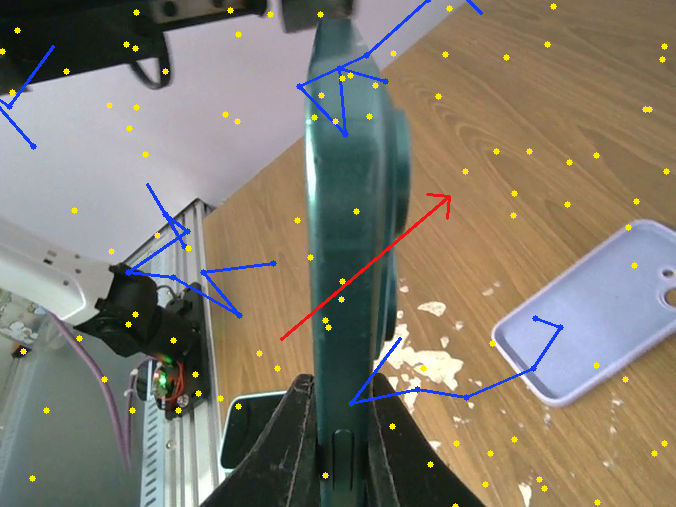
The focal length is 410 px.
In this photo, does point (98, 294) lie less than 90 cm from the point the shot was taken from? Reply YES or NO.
YES
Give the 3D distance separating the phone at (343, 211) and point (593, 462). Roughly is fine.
31 cm
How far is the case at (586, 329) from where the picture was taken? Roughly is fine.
30 cm
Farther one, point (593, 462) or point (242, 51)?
point (242, 51)
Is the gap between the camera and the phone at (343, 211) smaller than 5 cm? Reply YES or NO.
YES
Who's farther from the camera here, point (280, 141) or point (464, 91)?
point (280, 141)
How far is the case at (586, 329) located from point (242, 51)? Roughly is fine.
59 cm
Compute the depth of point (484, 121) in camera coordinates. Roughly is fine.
47 cm
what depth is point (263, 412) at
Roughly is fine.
42 cm
